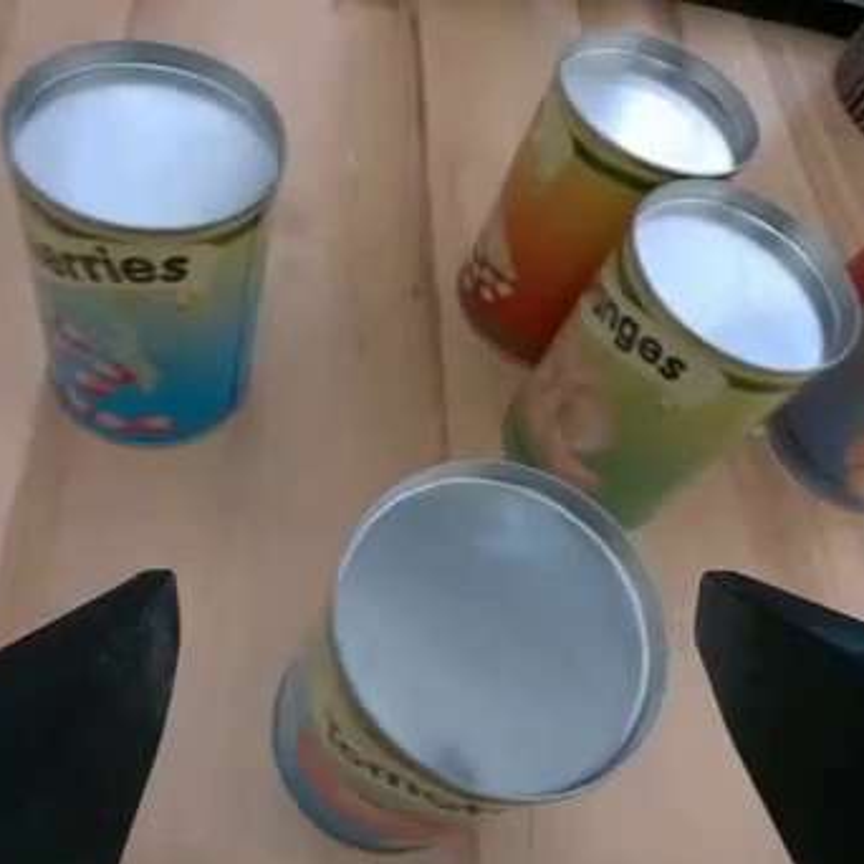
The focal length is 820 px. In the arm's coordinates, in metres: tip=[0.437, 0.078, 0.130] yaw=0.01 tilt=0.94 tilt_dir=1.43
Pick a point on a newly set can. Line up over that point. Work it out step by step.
Newly set can: at (471, 690)
Where the gripper would land: (381, 696)
Error right in the image ≈ 0.017 m
Error up in the image ≈ 0.003 m
Image right, in the arm's axes = (cos(yaw), sin(yaw)) = (cos(0.01), sin(0.01)) = (1.000, 0.010)
Image up, in the arm's axes = (-sin(yaw), cos(yaw)) = (-0.010, 1.000)
Move = error right · image right + error up · image up = 0.017 · (1.000, 0.010) + 0.003 · (-0.010, 1.000) = (0.017, 0.003) m
New position = tip + move = (0.437, 0.078) + (0.017, 0.003) = (0.454, 0.081) m
Length of the move = √(0.017² + 0.003²) = 0.017 m
Lined up before moving (within 0.02 m)? 0.017 < 0.02, so yes
